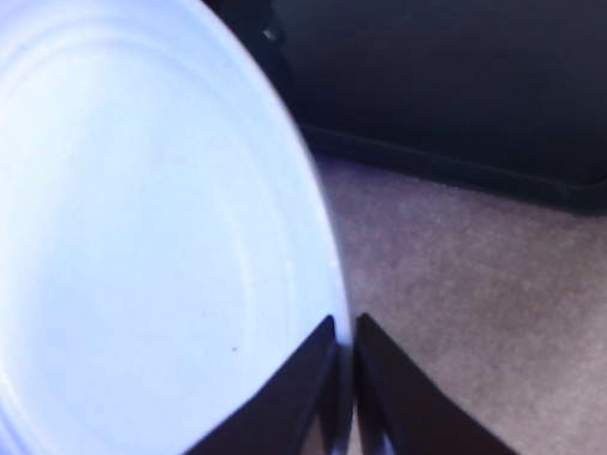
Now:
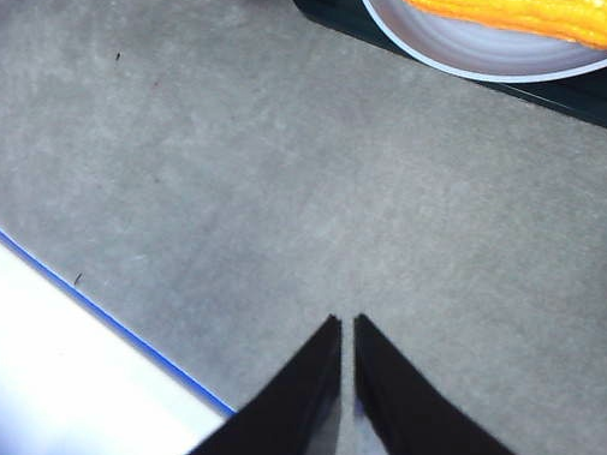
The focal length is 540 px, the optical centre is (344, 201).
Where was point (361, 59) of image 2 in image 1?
hidden
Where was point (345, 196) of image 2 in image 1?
hidden
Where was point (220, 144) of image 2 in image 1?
hidden
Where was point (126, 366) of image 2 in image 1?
out of view
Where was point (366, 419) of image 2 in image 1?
on the gripper
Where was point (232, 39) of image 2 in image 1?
hidden
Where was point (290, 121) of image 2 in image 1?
hidden
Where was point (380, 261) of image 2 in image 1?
hidden
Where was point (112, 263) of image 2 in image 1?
hidden
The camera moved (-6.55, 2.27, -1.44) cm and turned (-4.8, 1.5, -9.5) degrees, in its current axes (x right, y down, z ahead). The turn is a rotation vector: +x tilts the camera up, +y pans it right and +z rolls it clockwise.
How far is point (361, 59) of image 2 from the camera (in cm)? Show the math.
Match in image 1: hidden, so can't triangulate
Estimated depth ≈ 32.5 cm
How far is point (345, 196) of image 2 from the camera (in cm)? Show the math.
Match in image 1: hidden, so can't triangulate
Estimated depth ≈ 30.9 cm
